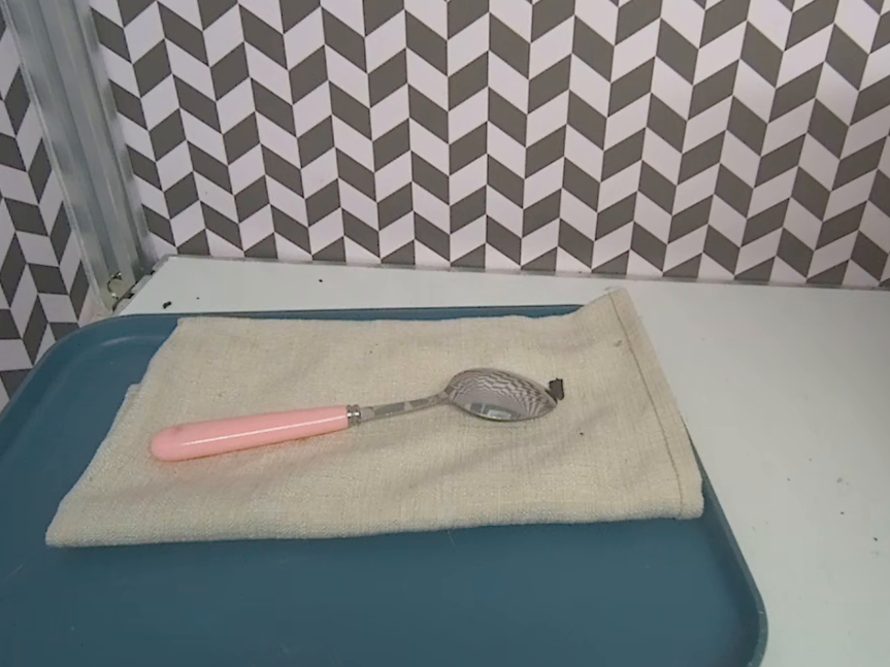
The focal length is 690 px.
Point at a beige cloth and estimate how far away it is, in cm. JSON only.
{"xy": [439, 467], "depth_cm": 29.5}
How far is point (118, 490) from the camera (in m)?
0.292
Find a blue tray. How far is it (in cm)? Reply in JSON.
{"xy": [494, 627], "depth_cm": 25.0}
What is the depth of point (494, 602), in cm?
25.8
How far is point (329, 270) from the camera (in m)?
0.482
